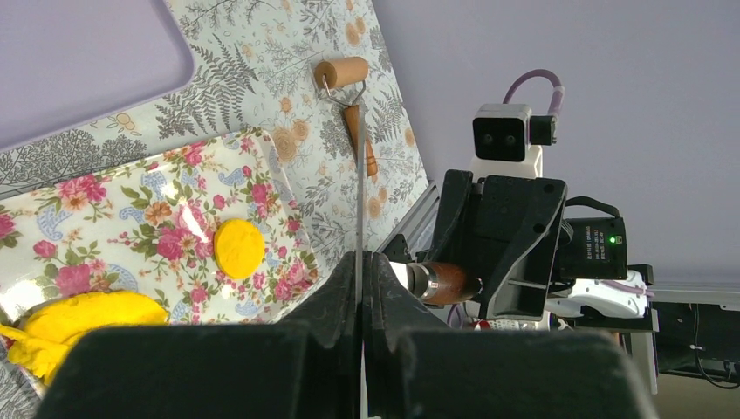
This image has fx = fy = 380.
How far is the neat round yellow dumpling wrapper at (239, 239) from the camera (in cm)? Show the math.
Physical span ≈ 6.5 cm
Opposite edges: (239, 219), (239, 278)
Span in the image = 278 - 219 = 59 px
Distance from the camera = focal length × physical span / span in the image = 380 × 6.5 / 59 = 41.9 cm
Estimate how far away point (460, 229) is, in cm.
28.1
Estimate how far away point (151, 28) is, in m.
0.360
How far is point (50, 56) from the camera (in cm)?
29.3
